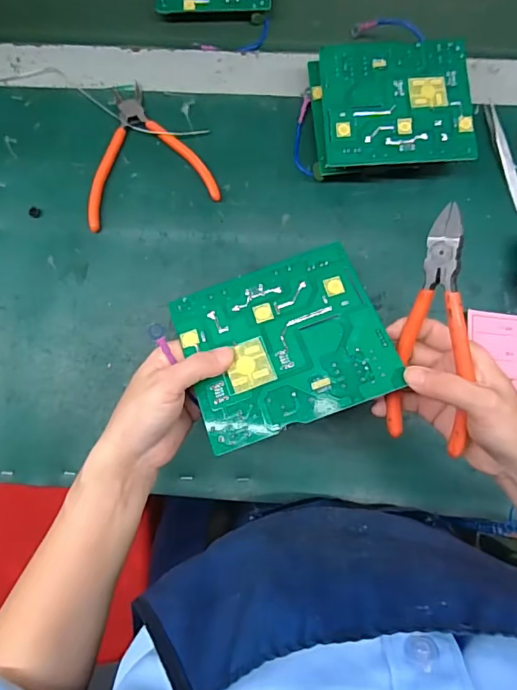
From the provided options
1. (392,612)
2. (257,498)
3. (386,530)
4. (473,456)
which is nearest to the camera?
(392,612)

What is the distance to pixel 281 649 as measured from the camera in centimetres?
17.8

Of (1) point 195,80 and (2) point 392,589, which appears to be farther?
(1) point 195,80

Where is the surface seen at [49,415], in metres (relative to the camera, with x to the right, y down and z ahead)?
(-0.195, 0.065, 0.434)

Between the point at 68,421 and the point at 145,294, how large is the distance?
139 mm

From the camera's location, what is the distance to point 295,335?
0.321 metres

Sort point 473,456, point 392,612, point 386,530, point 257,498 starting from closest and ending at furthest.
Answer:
point 392,612, point 386,530, point 473,456, point 257,498

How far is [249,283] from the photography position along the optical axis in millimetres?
339

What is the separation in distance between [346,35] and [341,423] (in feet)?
1.285

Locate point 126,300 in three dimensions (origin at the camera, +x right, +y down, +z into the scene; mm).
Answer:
(-127, -43, 447)

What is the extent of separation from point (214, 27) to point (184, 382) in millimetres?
398

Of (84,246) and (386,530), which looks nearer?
(386,530)

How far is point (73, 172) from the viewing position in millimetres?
452

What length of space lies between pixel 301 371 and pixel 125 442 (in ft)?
0.393

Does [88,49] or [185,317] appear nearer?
[185,317]

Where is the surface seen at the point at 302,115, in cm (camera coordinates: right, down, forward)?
(4.3, -22.7, 46.0)

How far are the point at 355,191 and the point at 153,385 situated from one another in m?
0.295

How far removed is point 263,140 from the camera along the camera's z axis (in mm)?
463

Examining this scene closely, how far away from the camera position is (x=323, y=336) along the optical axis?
0.318 m

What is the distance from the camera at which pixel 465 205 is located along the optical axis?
46.2 centimetres

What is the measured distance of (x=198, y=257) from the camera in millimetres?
455

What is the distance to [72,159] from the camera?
45.3 cm

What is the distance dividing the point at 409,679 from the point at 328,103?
41.0 cm
